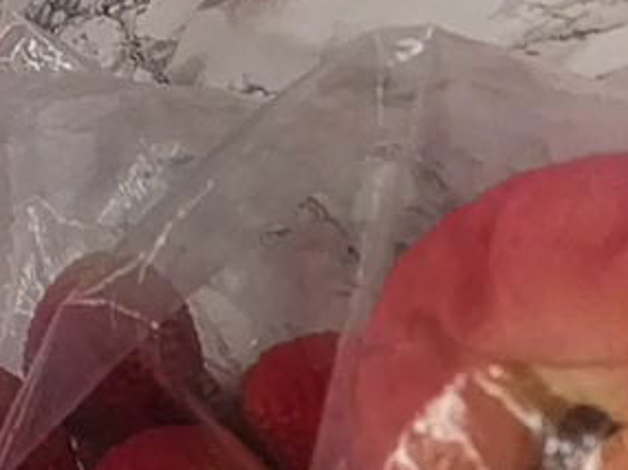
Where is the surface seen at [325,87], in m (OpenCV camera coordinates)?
(0.003, -0.039, 0.199)

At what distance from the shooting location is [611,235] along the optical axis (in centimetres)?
7.6

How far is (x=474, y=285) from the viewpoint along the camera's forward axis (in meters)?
0.080

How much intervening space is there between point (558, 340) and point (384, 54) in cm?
13.5

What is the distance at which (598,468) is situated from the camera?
0.223ft

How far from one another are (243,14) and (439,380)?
20.9 centimetres

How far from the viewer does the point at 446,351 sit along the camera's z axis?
0.260 feet

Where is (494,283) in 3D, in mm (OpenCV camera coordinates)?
(19, 5, 79)

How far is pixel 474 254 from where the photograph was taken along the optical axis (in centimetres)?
8.2

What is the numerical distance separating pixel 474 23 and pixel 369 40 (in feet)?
0.104

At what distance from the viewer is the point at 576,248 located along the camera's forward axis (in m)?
0.076

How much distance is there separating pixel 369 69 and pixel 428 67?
0.020 meters

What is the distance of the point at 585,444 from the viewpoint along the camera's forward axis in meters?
0.069

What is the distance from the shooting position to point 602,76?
0.497 ft

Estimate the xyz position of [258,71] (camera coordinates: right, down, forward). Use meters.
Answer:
(-0.018, -0.052, 0.240)

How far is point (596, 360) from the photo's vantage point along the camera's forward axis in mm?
71
